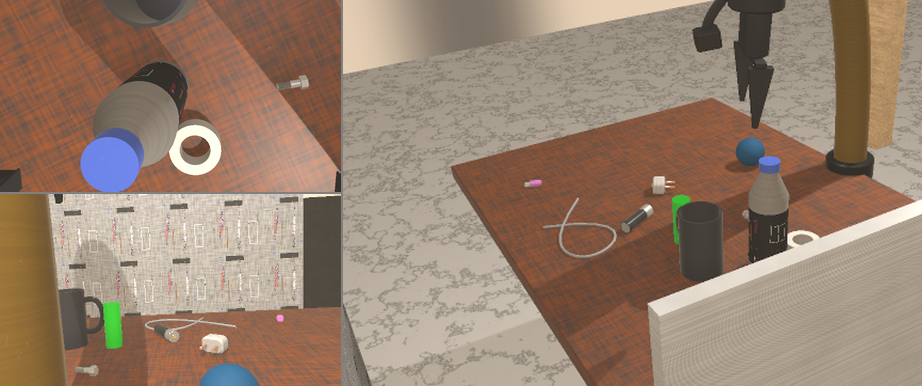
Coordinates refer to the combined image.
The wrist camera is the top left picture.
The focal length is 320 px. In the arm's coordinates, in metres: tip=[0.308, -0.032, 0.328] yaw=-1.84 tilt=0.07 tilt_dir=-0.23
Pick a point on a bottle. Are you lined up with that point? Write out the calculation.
Bottle: at (135, 126)
Going straight down, the gripper lands at: (200, 64)
Error right in the picture ≈ -0.032 m
Error up in the picture ≈ -0.012 m
Picture right, in the arm's axes = (cos(yaw), sin(yaw)) = (cos(-1.84), sin(-1.84)) = (-0.266, -0.964)
Picture up, in the arm's axes = (-sin(yaw), cos(yaw)) = (0.964, -0.266)
Move = error right × picture right + error up × picture up = -0.032 × (-0.266, -0.964) + (-0.012) × (0.964, -0.266) = (-0.003, 0.034) m
New position = tip + move = (0.308, -0.032) + (-0.003, 0.034) = (0.305, 0.002) m
Length of the move = √((-0.003)² + 0.034²) = 0.034 m
Lined up (within 0.02 m)? 0.034 ≥ 0.02, so no
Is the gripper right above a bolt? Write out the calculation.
Bolt: at (294, 83)
Going straight down, the gripper lands at: (200, 64)
Error right in the picture ≈ 0.097 m
Error up in the picture ≈ -0.018 m
Picture right, in the arm's axes = (cos(yaw), sin(yaw)) = (cos(-1.84), sin(-1.84)) = (-0.266, -0.964)
Picture up, in the arm's axes = (-sin(yaw), cos(yaw)) = (0.964, -0.266)
Move = error right × picture right + error up × picture up = 0.097 × (-0.266, -0.964) + (-0.018) × (0.964, -0.266) = (-0.043, -0.089) m
New position = tip + move = (0.308, -0.032) + (-0.043, -0.089) = (0.265, -0.121) m
Length of the move = √((-0.043)² + (-0.089)²) = 0.099 m
Lined up (within 0.02 m)? 0.099 ≥ 0.02, so no
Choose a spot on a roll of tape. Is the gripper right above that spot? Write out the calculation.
Roll of tape: at (200, 161)
Going straight down, the gripper lands at: (200, 64)
Error right in the picture ≈ 0.001 m
Error up in the picture ≈ -0.101 m
Picture right, in the arm's axes = (cos(yaw), sin(yaw)) = (cos(-1.84), sin(-1.84)) = (-0.266, -0.964)
Picture up, in the arm's axes = (-sin(yaw), cos(yaw)) = (0.964, -0.266)
Move = error right × picture right + error up × picture up = 0.001 × (-0.266, -0.964) + (-0.101) × (0.964, -0.266) = (-0.098, 0.026) m
New position = tip + move = (0.308, -0.032) + (-0.098, 0.026) = (0.210, -0.006) m
Length of the move = √((-0.098)² + 0.026²) = 0.101 m
Lined up (within 0.02 m)? 0.101 ≥ 0.02, so no
